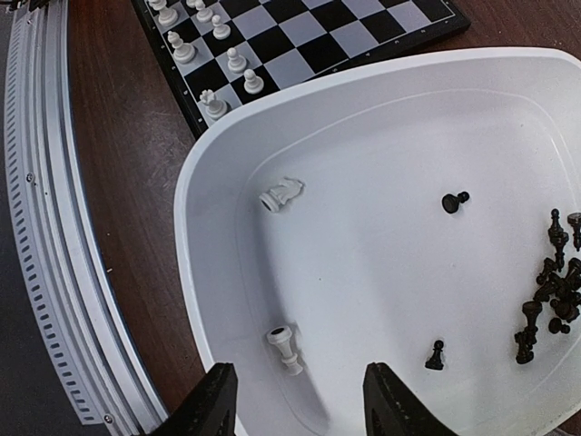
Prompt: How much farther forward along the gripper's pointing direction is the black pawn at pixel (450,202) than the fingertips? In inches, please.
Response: I'd say 5.6 in.

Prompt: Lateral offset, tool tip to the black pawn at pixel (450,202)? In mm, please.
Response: Close to 118 mm right.

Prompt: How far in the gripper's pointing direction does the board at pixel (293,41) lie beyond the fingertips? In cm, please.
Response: Around 21.0 cm forward.

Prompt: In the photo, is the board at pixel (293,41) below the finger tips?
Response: No.

